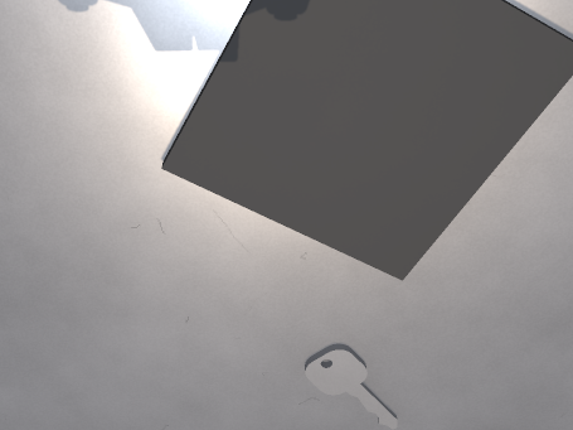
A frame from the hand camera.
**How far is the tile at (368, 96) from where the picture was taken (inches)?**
It's 8.1 in away.

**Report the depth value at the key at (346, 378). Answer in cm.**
26.3 cm from the camera.

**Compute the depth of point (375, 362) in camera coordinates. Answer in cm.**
Estimated at 26.3 cm.

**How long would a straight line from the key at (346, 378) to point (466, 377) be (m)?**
My estimate is 0.041 m.

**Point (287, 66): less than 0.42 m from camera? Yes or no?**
Yes

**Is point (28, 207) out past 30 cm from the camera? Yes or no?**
No

